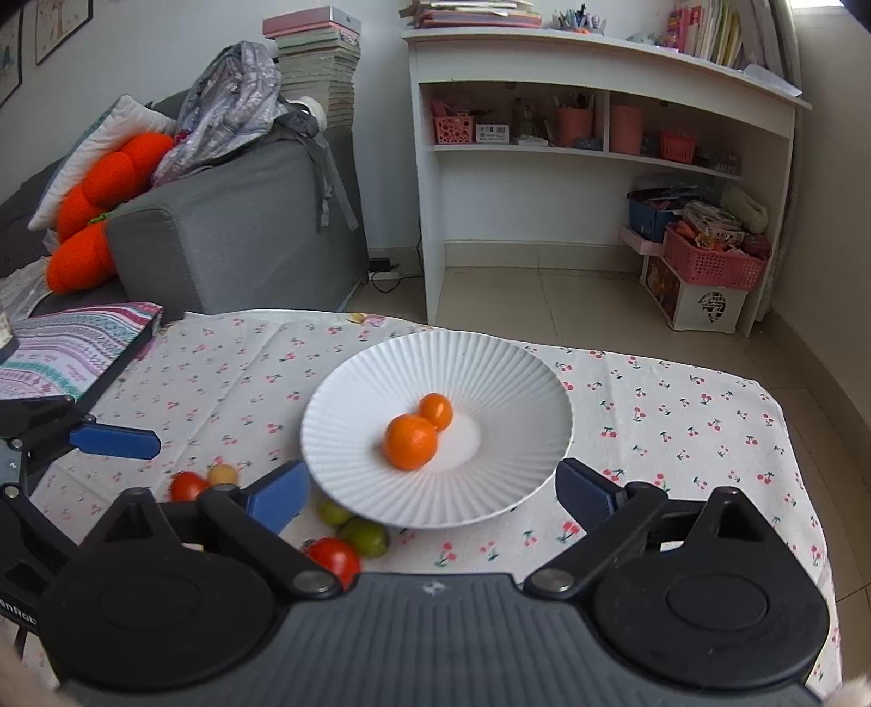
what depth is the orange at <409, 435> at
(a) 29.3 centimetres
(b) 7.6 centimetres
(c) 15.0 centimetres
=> a
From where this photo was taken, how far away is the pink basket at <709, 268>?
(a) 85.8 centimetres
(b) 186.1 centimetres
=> a
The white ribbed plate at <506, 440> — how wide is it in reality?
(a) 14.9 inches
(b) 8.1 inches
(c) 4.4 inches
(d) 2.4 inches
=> b
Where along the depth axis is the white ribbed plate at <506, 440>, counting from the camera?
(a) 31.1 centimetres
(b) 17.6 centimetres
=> a
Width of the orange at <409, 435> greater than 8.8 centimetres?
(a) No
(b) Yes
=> a
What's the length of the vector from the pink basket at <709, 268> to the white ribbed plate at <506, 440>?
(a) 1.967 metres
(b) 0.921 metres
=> b
